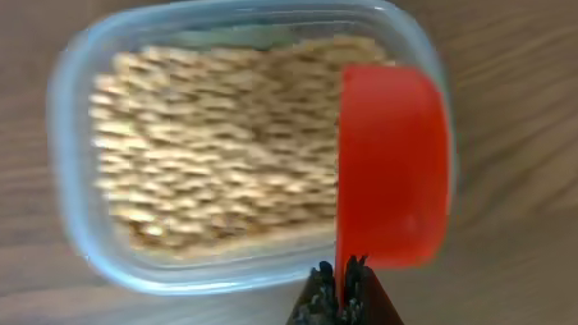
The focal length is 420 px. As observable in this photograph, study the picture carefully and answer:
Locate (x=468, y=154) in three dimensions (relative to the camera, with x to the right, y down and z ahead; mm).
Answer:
(117, -5, 260)

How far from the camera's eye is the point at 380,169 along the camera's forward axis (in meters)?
0.10

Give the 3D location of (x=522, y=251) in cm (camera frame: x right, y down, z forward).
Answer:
(15.5, 5.9, 26.2)

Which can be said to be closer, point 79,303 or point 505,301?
point 79,303

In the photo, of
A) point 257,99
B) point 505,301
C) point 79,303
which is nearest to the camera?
point 257,99

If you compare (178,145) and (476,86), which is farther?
(476,86)

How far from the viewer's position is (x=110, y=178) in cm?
17.7

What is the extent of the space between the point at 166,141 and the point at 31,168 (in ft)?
0.31

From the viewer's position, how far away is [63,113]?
0.17 meters

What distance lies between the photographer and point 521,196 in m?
0.26

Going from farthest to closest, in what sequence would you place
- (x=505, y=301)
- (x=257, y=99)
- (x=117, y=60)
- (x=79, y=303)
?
(x=505, y=301) > (x=79, y=303) > (x=257, y=99) > (x=117, y=60)

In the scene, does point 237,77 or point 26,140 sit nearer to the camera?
point 237,77

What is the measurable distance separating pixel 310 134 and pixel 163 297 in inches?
4.87

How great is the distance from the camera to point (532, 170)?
10.44 inches

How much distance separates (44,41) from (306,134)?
0.15 metres

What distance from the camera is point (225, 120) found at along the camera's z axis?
19.3 cm

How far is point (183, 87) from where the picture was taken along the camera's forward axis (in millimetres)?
189

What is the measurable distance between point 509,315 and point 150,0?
0.29m

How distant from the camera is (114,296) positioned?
23.3 cm

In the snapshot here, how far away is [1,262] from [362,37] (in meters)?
0.22

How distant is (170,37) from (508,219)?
230 mm

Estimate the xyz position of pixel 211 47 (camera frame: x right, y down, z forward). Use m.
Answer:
(-0.035, -0.052, 0.192)

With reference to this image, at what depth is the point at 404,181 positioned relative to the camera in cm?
9.8
